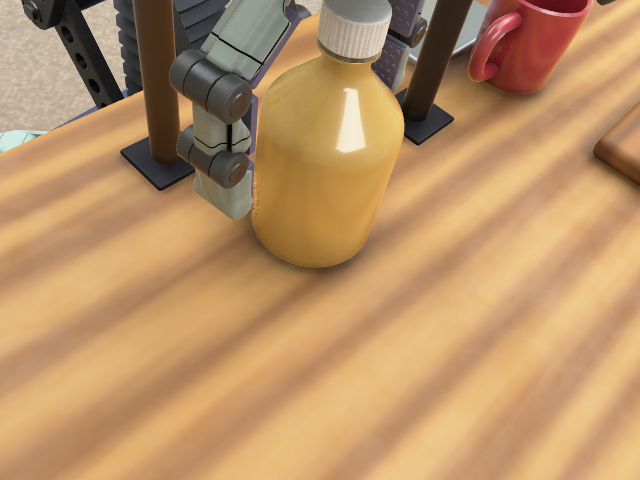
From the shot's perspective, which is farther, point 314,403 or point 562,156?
point 562,156

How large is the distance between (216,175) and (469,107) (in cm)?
27.7

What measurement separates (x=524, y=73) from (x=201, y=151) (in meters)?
0.31

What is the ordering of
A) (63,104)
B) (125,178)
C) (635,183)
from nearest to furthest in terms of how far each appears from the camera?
(125,178) → (635,183) → (63,104)

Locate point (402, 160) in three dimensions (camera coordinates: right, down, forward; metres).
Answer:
(0.055, -0.053, 0.378)

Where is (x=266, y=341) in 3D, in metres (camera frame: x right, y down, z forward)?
(-0.027, 0.051, 0.285)

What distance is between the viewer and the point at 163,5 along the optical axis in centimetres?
26.0

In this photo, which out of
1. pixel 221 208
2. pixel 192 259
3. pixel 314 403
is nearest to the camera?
pixel 221 208

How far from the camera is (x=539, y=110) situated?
434mm

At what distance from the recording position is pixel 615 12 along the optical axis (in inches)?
21.48

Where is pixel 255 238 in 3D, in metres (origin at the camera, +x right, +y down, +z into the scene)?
(-0.037, -0.001, 0.322)

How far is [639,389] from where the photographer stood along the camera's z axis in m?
0.30

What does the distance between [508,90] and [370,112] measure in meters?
0.23

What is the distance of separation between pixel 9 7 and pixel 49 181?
1.60 m

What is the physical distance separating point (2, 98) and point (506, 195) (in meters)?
1.39

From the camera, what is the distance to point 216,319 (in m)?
0.29

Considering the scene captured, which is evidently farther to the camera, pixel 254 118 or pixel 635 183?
pixel 635 183

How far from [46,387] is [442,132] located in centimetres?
29.2

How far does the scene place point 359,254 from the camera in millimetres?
326

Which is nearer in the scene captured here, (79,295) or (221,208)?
(221,208)

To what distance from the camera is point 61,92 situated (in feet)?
4.70

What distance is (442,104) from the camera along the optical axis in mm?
421

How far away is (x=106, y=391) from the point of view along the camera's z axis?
0.26 m
